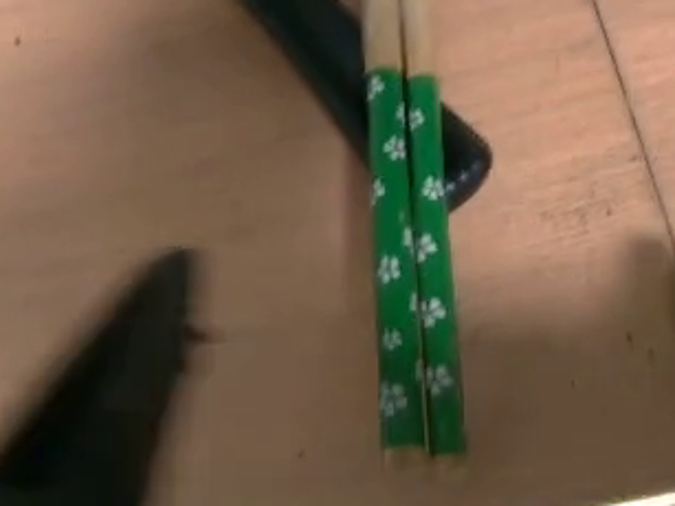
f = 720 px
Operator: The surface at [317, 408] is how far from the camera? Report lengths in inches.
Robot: About 5.9 in.
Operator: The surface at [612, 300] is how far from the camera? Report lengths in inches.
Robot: About 5.8 in.
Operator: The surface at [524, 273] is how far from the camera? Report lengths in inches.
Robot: About 6.0 in.
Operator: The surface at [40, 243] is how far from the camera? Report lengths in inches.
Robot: About 6.9 in.
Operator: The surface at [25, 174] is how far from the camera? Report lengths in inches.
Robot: About 7.3 in.
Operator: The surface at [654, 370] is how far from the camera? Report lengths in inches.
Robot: About 5.5 in.
